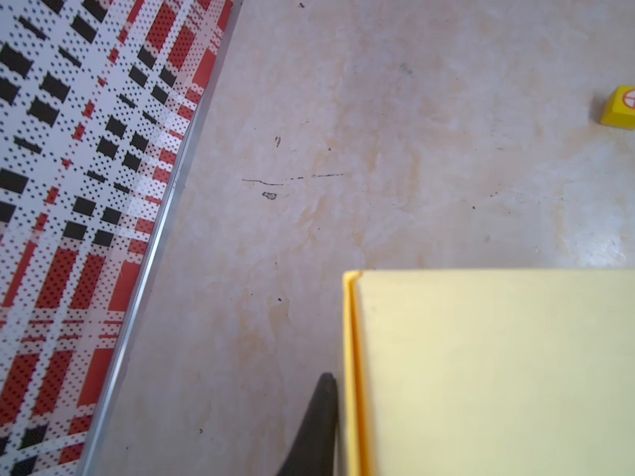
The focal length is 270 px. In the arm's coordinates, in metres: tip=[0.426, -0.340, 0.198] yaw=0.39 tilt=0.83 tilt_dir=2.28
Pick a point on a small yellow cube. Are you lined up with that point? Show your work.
Small yellow cube: at (628, 108)
Where the gripper would land, going straight down: (405, 349)
Error right in the picture: about 0.221 m
Error up in the picture: about 0.202 m
Picture right, in the arm's axes = (cos(yaw), sin(yaw)) = (cos(0.39), sin(0.39)) = (0.925, 0.380)
Picture up, in the arm's axes = (-sin(yaw), cos(yaw)) = (-0.380, 0.925)
Move = error right * picture right + error up * picture up = 0.221 * (0.925, 0.380) + 0.202 * (-0.380, 0.925) = (0.128, 0.271) m
New position = tip + move = (0.426, -0.340) + (0.128, 0.271) = (0.554, -0.069) m
Distance to move = sqrt(0.128^2 + 0.271^2) = 0.300 m
Lined up (within 0.02 m)? 0.300 >= 0.02, so no
